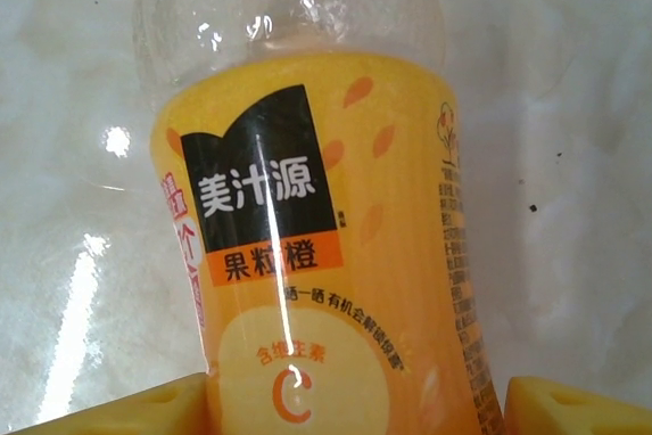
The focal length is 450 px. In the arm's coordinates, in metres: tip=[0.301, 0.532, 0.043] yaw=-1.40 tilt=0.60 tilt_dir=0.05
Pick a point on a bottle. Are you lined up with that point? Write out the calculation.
Bottle: at (330, 268)
Where the gripper would land if lowered vertically: (367, 396)
Error right in the picture ≈ -0.009 m
Error up in the picture ≈ 0.025 m
Picture right, in the arm's axes = (cos(yaw), sin(yaw)) = (cos(-1.40), sin(-1.40)) = (0.170, -0.985)
Picture up, in the arm's axes = (-sin(yaw), cos(yaw)) = (0.985, 0.170)
Move = error right · picture right + error up · picture up = -0.009 · (0.170, -0.985) + 0.025 · (0.985, 0.170) = (0.023, 0.013) m
Target = tip + move = (0.301, 0.532) + (0.023, 0.013) = (0.324, 0.545) m
Distance to move = √(0.023² + 0.013²) = 0.026 m
Lined up (within 0.02 m)? 0.026 ≥ 0.02, so no
